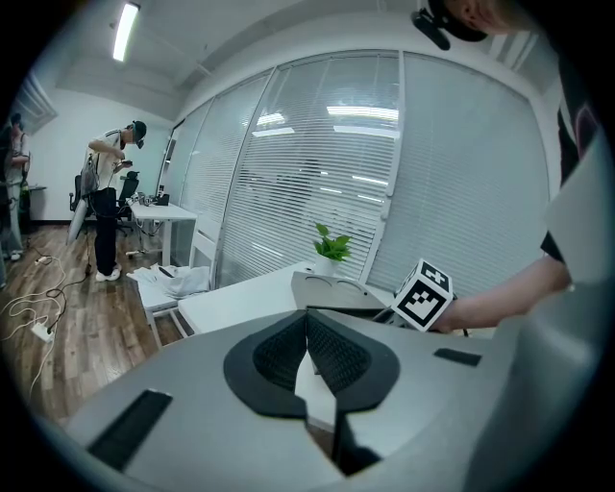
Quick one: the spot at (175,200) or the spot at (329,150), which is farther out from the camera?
spot at (175,200)
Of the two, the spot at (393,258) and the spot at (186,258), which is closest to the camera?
spot at (393,258)
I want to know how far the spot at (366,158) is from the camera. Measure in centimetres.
63.1
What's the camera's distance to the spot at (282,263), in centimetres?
85.2
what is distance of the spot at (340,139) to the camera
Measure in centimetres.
67.7
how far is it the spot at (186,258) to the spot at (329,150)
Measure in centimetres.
169.4
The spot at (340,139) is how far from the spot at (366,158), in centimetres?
18.4
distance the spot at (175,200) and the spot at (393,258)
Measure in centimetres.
243.2
